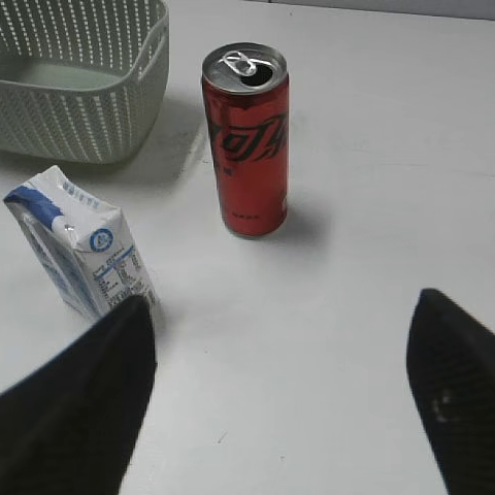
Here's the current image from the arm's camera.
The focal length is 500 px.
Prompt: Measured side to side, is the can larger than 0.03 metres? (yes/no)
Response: Yes.

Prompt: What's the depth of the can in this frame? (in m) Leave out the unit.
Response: 0.319

